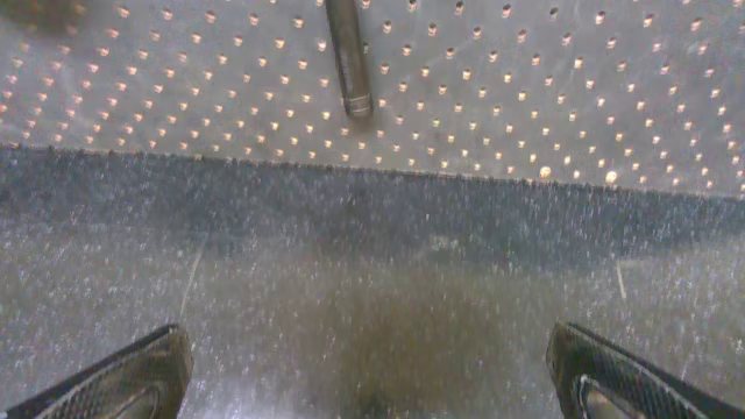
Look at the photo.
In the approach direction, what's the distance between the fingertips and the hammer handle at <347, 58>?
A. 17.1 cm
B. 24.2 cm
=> A. 17.1 cm
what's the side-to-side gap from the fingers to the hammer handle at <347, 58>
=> 1.7 cm to the left
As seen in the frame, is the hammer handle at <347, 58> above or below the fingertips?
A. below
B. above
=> B. above
